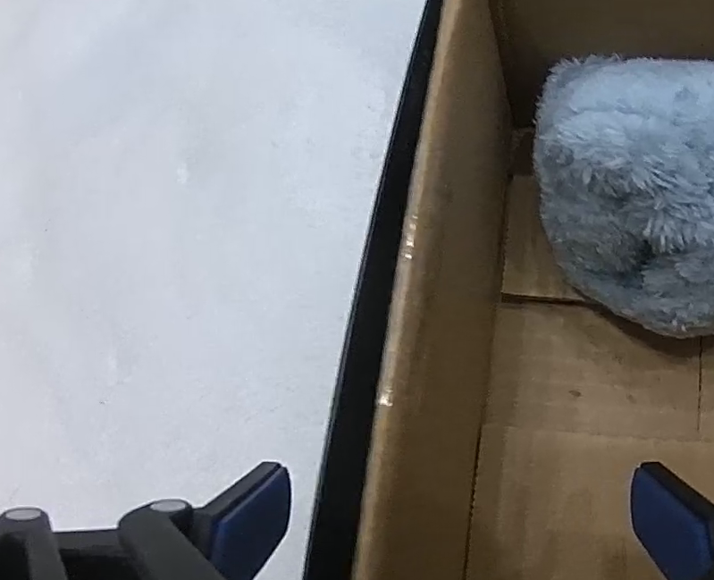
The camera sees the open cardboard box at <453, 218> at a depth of 153 millimeters.
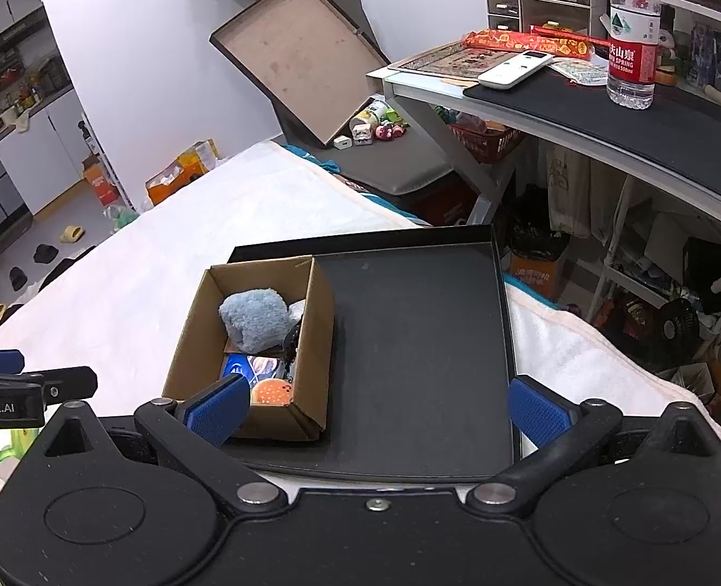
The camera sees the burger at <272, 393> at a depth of 401 millimeters.
